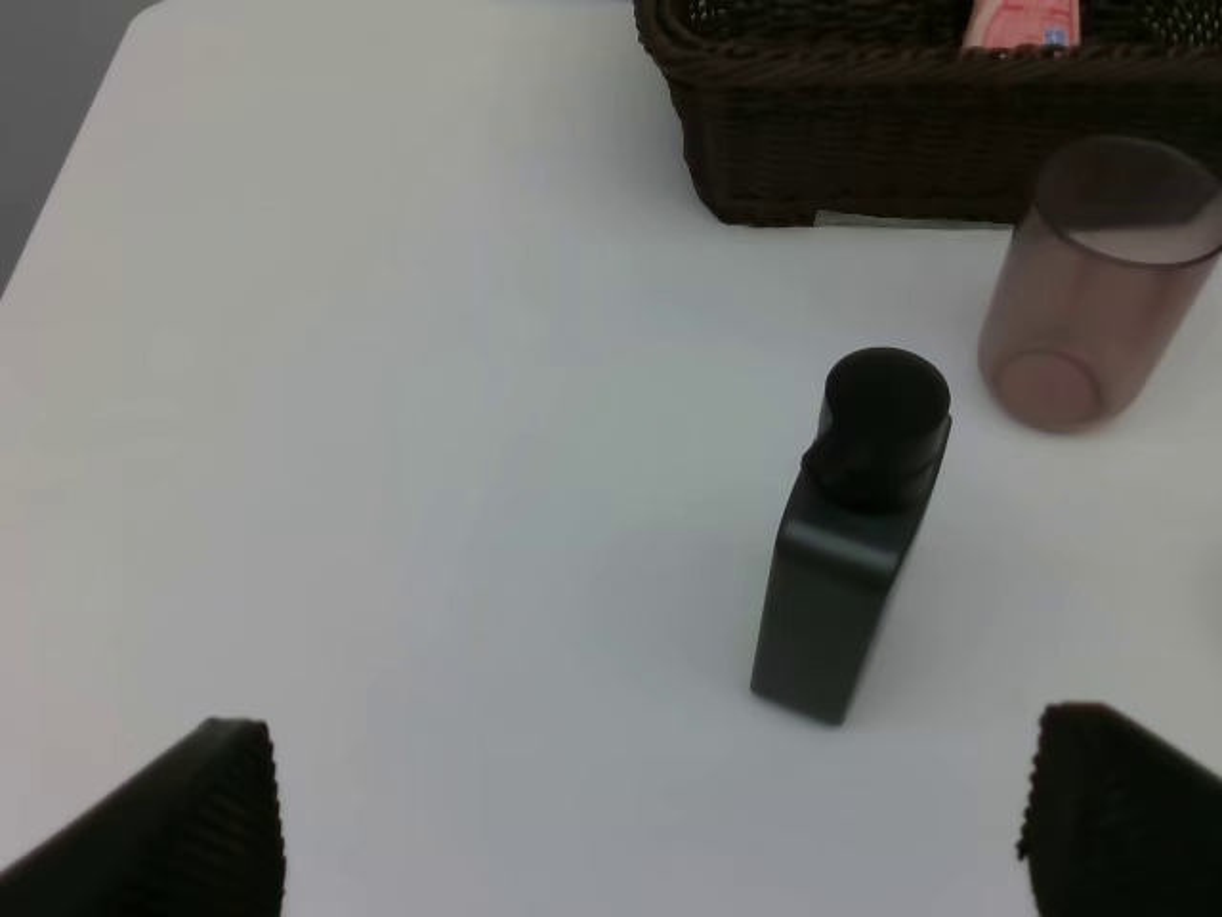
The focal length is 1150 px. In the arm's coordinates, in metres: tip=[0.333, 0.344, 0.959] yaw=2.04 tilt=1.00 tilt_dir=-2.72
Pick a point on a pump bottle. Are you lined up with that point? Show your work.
Pump bottle: at (850, 554)
Spot straight below the gripper: below the image
Error right in the image ≈ 0.070 m
Error up in the image ≈ 0.110 m
Image right, in the arm's axes = (cos(yaw), sin(yaw)) = (cos(2.04), sin(2.04)) = (-0.452, 0.892)
Image up, in the arm's axes = (-sin(yaw), cos(yaw)) = (-0.892, -0.452)
Move = error right × image right + error up × image up = 0.070 × (-0.452, 0.892) + 0.110 × (-0.892, -0.452) = (-0.130, 0.013) m
New position = tip + move = (0.333, 0.344) + (-0.130, 0.013) = (0.203, 0.357) m
Distance to move = √((-0.130)² + 0.013²) = 0.131 m
Lined up (within 0.02 m)? 0.131 ≥ 0.02, so no
